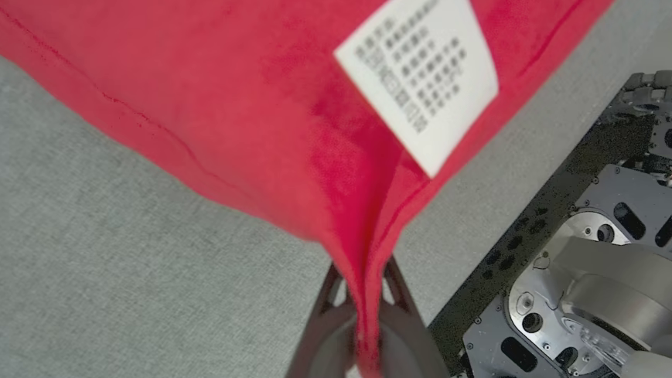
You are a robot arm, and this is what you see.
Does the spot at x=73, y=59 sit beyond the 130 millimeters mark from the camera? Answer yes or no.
Yes.

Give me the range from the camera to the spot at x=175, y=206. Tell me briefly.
That's 182 millimeters.

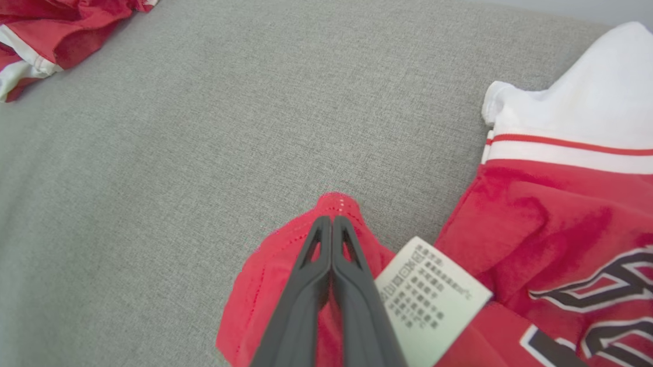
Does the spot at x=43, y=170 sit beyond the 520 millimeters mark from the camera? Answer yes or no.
No.

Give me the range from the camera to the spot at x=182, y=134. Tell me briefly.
That's 230 millimeters.

